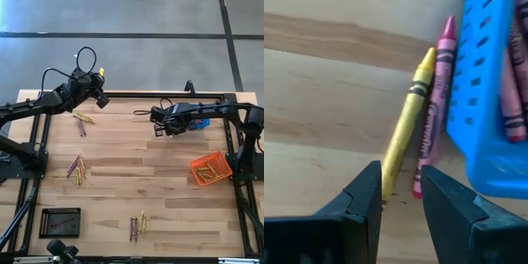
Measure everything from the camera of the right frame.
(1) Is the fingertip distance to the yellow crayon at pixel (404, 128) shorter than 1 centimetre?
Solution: no
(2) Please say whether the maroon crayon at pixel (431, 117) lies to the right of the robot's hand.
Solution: yes
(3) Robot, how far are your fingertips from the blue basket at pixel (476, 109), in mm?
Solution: I'd put it at 47 millimetres.
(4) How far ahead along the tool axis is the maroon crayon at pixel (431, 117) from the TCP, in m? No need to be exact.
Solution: Around 0.02 metres forward.
